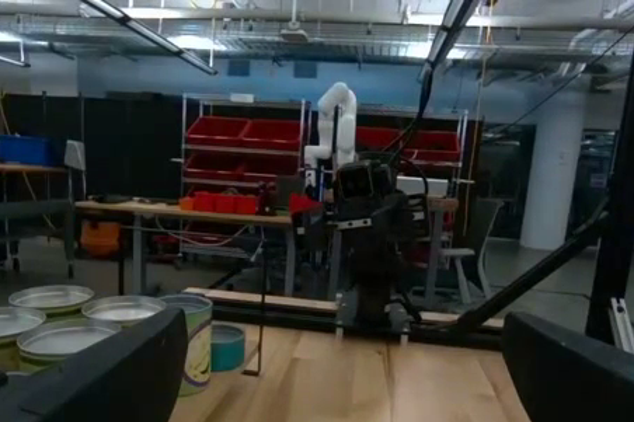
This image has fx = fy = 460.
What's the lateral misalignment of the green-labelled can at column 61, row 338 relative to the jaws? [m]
I'd say 0.193 meters to the left.
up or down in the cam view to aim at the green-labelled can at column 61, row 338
The answer is down.
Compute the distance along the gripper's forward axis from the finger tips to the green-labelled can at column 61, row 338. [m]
About 0.188 meters, forward only.
